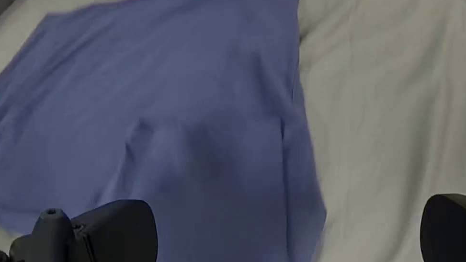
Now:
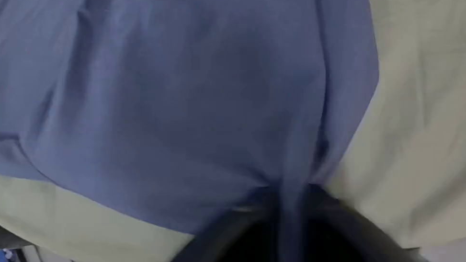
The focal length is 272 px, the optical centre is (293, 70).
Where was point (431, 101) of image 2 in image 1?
[351, 225]
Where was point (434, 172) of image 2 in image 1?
out of view
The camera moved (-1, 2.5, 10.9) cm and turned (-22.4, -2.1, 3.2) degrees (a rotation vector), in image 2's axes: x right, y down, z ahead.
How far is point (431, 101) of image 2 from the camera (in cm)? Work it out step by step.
Same point in image 1: (351, 225)
Lens distortion: too large to triangulate
Estimated depth ≈ 13.2 cm
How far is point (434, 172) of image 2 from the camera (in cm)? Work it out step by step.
Same point in image 1: out of view, so can't triangulate
Estimated depth ≈ 12.0 cm
